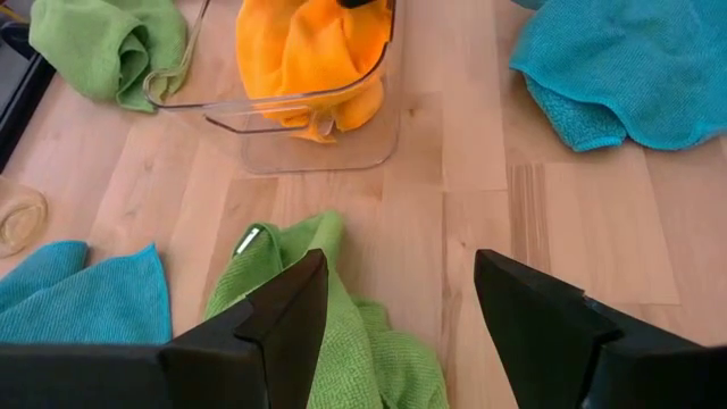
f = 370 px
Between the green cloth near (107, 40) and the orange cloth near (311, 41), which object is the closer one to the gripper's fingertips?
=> The orange cloth.
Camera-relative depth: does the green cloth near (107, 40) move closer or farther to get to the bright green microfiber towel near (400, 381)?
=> Closer.
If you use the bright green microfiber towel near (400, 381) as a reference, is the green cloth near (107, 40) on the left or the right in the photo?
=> Left.
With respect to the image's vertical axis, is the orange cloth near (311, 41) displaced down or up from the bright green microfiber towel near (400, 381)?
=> Up.
